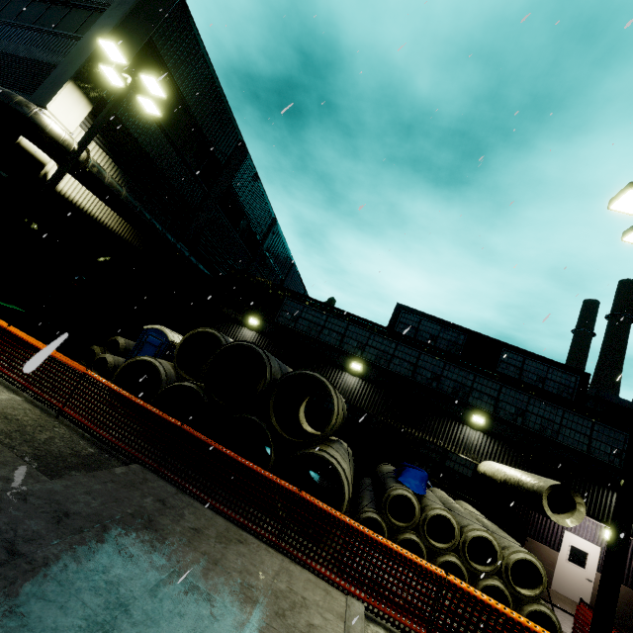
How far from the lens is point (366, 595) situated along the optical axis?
5.75 metres

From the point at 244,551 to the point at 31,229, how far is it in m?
12.8

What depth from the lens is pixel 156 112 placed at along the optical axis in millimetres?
11602

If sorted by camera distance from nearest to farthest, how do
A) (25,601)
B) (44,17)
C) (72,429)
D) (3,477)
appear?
(25,601) < (3,477) < (72,429) < (44,17)

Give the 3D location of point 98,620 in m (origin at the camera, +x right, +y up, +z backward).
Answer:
(-2.22, -3.09, -3.21)

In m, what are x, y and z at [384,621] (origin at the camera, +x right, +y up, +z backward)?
(1.24, -5.58, -5.79)

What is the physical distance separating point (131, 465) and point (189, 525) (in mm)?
2138

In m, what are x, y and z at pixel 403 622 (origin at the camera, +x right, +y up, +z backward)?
(1.52, -5.37, -5.55)

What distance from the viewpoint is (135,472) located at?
6547 millimetres

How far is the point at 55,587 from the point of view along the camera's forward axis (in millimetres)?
3342

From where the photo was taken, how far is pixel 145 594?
3.78m

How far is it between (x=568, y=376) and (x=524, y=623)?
1594 centimetres

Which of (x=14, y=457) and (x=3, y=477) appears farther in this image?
(x=14, y=457)

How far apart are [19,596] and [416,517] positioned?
27.9 feet

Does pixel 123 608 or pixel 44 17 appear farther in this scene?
pixel 44 17

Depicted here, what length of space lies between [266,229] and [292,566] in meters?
24.2

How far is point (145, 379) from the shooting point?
1203 cm

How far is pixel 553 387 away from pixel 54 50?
2680 cm

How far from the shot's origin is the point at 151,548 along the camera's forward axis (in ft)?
15.1

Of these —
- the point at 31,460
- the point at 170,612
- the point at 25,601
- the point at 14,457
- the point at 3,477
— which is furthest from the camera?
the point at 31,460

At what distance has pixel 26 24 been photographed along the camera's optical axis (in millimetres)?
12273

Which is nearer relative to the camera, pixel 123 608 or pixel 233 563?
pixel 123 608

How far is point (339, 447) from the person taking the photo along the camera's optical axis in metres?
10.7
